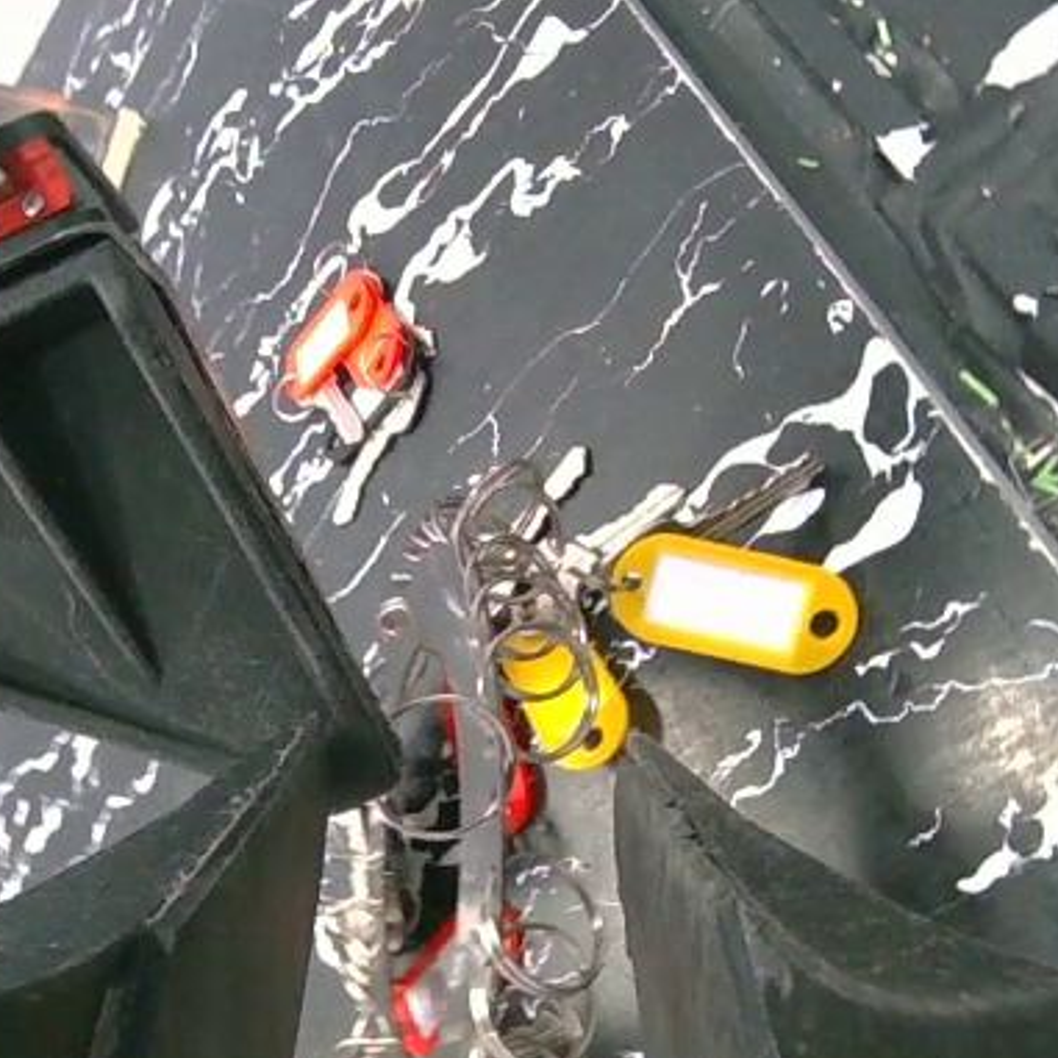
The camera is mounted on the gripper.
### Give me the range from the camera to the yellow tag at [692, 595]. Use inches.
8.8 inches

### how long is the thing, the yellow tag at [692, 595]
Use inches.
2.1 inches

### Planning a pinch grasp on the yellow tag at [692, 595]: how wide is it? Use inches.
0.9 inches

